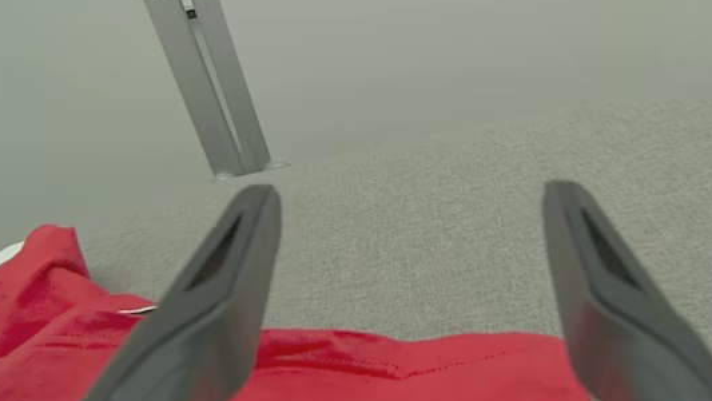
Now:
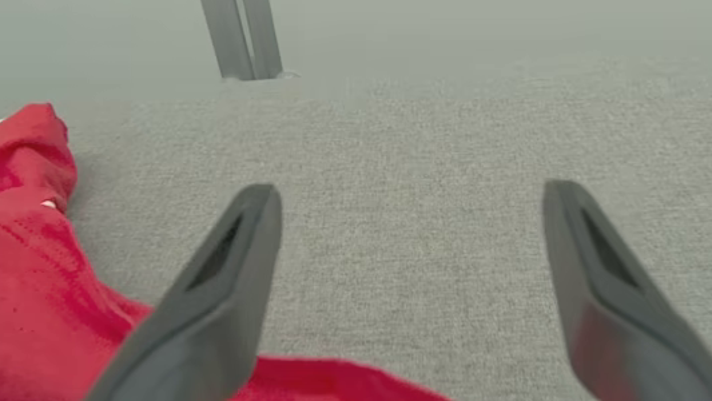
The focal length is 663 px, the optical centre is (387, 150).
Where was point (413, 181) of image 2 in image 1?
[404, 251]
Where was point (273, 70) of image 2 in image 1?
[262, 161]
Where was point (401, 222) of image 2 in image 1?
[397, 292]
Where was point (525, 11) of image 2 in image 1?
[493, 73]
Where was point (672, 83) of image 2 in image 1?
[632, 127]
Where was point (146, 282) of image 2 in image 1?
hidden
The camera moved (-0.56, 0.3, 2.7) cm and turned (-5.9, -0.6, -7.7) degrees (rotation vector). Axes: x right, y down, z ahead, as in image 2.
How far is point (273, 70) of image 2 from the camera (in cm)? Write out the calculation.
Same point in image 1: (262, 161)
Lens distortion: small
Without the rotation = (262, 161) rotated by (5.9, 0.6, 7.7) degrees = (273, 76)
Parallax in y = 76 - 70 = 6 px, too small to triangulate
Depth by eye: about 79.0 cm
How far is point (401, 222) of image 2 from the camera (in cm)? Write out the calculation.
Same point in image 1: (397, 292)
Lens distortion: small
Without the rotation = (397, 292) rotated by (5.9, 0.6, 7.7) degrees = (389, 223)
Parallax in x = 389 - 401 = -12 px
Pixels from centre = 389 - 387 = 2 px
Depth = (focal length * move right - pixels from centre * move ahead) / parallax = (663 * (-0.56) - 2 * 2.7) / (-12) = (-371.28 - 5.4) / (-12) = -376.68 / (-12) = 31.4 cm
